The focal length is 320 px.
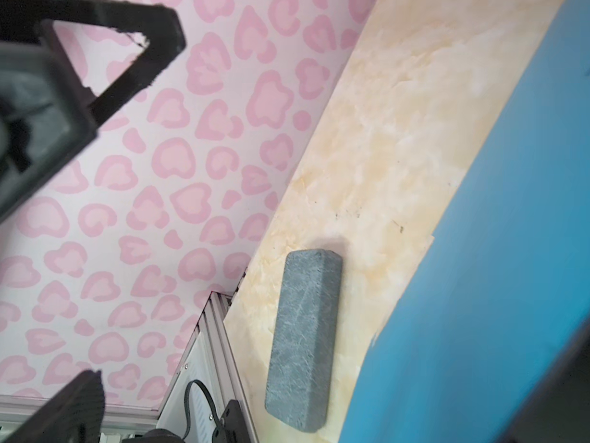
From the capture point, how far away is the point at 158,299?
595mm

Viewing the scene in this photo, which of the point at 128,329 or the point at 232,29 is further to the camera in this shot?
the point at 128,329

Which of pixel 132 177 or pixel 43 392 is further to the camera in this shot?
pixel 43 392

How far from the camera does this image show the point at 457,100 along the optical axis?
30.7cm

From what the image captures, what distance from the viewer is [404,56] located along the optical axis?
0.381m

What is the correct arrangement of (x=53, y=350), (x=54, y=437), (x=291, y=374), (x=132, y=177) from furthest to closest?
1. (x=53, y=350)
2. (x=132, y=177)
3. (x=291, y=374)
4. (x=54, y=437)

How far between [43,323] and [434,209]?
632mm

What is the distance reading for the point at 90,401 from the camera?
8.4 centimetres

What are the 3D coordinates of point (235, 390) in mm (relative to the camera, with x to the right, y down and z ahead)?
(-87, 221, 460)

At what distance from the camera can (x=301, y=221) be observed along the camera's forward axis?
17.91 inches

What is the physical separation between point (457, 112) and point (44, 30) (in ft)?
1.010

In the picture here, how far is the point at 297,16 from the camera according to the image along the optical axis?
0.509 meters

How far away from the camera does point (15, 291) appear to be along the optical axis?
487 mm

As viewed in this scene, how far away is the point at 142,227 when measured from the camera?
53.3 cm

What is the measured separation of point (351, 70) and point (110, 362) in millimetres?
651

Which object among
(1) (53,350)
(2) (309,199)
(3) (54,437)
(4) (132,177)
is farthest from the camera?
(1) (53,350)

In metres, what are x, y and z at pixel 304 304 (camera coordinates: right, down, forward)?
(0.007, 0.079, 0.344)

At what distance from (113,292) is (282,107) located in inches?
17.01

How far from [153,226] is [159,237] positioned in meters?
0.023

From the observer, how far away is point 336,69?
568 mm

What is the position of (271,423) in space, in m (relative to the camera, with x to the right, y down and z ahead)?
(-0.030, 0.215, 0.382)

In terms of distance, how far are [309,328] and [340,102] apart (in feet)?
0.958

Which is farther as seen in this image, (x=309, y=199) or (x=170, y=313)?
(x=170, y=313)
